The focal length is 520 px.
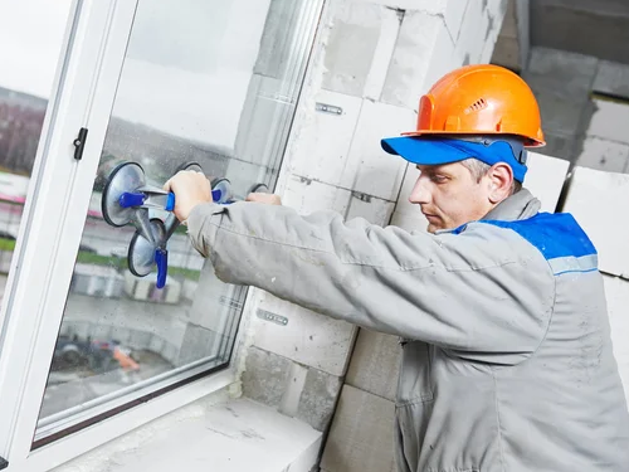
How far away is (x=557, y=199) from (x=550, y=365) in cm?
81

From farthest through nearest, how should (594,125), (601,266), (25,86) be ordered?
1. (594,125)
2. (601,266)
3. (25,86)

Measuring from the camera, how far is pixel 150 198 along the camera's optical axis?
4.01 ft

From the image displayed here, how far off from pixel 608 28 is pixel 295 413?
13.4 feet

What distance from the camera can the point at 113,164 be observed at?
3.69 ft

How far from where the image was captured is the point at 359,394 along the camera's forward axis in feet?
6.00

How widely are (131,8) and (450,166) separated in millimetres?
786

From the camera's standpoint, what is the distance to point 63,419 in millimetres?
1169

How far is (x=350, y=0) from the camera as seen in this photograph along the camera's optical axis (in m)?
1.79

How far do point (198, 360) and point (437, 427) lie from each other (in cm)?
89

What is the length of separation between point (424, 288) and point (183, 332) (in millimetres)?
948

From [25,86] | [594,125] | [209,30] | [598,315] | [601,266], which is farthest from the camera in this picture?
[594,125]

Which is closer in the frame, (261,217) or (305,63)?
(261,217)

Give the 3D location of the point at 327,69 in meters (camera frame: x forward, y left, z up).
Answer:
(1.81, -0.05, 0.58)

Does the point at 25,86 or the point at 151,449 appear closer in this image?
the point at 25,86

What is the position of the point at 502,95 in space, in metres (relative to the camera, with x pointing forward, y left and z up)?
(1.28, -0.46, 0.34)

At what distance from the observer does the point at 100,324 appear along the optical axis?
1248 millimetres

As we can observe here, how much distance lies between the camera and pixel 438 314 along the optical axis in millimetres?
964

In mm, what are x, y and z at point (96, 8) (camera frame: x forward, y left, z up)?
(938, 403, 420)

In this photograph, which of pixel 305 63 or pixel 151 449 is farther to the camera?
pixel 305 63

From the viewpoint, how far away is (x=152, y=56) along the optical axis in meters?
1.16

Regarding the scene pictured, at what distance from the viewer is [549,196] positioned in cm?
171

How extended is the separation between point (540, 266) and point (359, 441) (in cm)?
108
